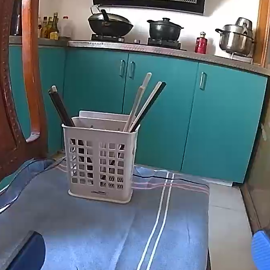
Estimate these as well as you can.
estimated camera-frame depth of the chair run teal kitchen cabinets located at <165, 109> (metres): 1.5
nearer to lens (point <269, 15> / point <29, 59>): point <29, 59>
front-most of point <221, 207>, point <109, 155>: point <109, 155>
